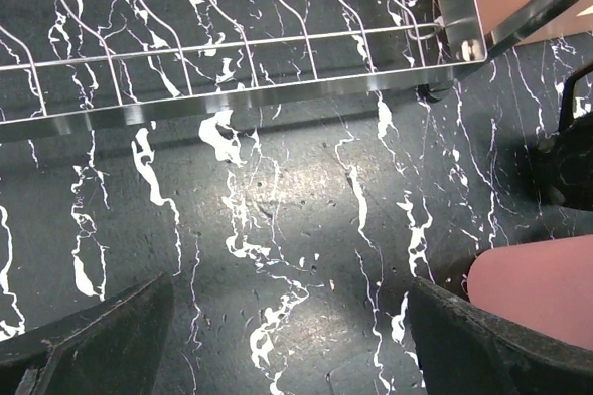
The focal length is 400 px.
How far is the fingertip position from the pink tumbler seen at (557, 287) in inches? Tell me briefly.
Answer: Close to 7.0 inches.
